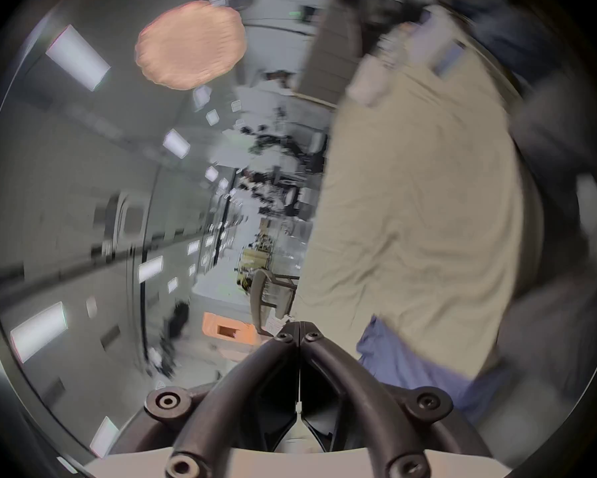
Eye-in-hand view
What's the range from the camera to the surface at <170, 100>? 14.0ft.
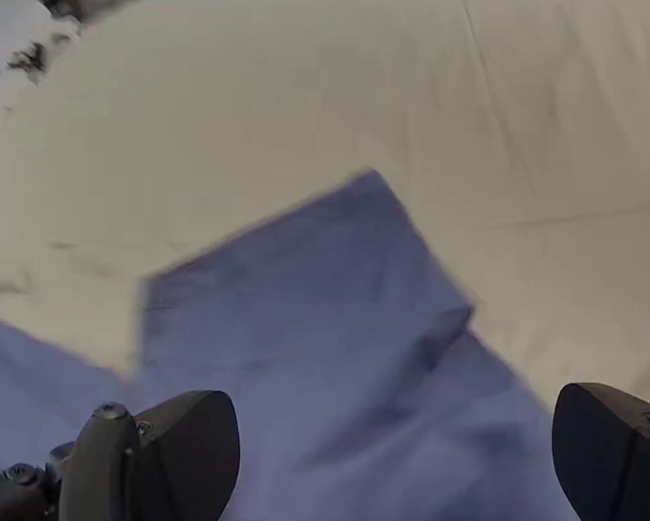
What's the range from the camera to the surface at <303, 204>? 0.8ft.
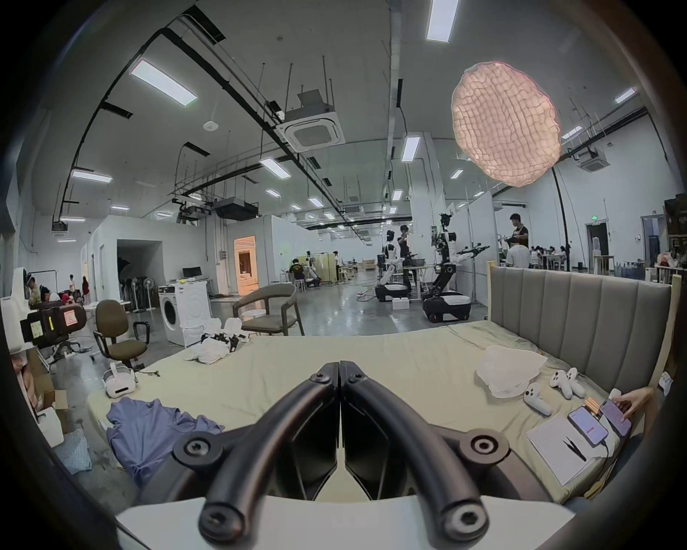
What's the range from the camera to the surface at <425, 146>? 18.3ft.
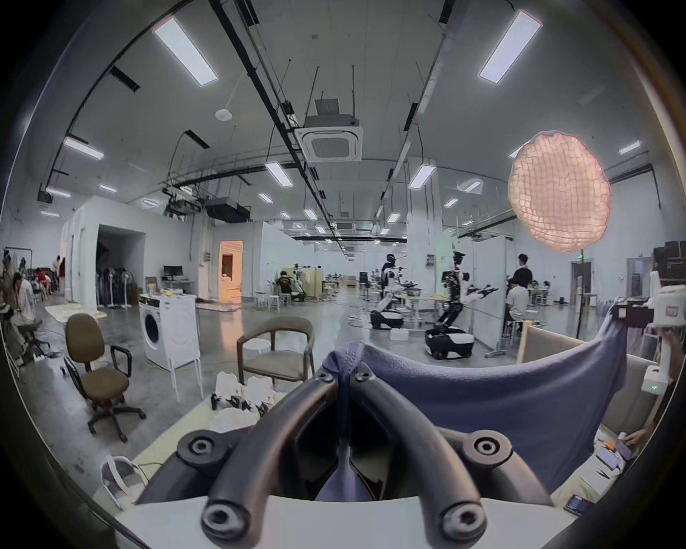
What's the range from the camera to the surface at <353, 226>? 27.6ft.
